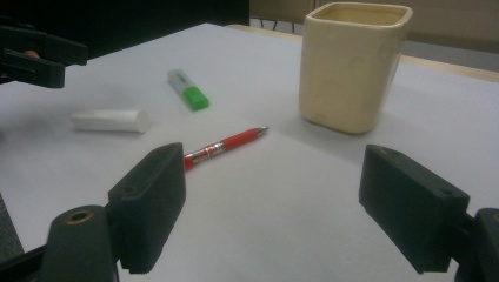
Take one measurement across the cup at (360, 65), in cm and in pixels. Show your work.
Physical span ≈ 8.6 cm
Endpoints: (302, 51), (393, 74)
Apparent span = √((393 - 302)² + (74 - 51)²) = 94 px
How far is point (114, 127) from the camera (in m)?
0.293
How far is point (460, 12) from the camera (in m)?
1.317
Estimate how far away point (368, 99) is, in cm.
24.1
